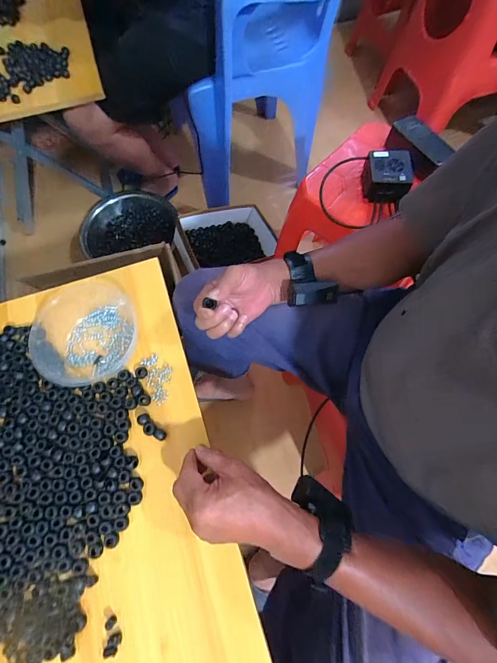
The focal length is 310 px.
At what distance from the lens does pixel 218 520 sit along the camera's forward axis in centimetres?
31.0

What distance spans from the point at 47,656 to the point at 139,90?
1.041 meters

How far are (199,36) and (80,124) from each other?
32.8 cm

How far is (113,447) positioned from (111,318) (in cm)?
18.6

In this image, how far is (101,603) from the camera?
355mm

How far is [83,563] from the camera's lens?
1.192ft

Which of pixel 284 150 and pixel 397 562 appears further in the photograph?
pixel 284 150

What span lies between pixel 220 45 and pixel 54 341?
0.685 m

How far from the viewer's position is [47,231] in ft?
3.593

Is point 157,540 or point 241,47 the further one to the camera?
point 241,47

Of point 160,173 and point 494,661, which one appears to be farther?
point 160,173

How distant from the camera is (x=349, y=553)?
0.308m

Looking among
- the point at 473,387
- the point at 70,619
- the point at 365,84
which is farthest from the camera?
the point at 365,84

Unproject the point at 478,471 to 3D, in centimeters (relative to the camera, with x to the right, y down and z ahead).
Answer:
(19.0, 11.6, 25.7)

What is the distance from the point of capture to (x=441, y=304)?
294 millimetres

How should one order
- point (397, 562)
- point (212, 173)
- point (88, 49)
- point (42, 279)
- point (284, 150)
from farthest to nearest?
point (284, 150), point (212, 173), point (42, 279), point (88, 49), point (397, 562)

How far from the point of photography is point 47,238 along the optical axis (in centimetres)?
109.9

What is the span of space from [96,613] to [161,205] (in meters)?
1.047

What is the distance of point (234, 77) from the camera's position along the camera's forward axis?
2.430 feet

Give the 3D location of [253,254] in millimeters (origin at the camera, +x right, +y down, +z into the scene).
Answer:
(15, -251, 1016)

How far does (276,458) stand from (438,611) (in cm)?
57.1

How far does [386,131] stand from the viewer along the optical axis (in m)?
0.617

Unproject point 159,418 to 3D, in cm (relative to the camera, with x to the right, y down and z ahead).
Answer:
(-12.3, 11.9, 42.7)
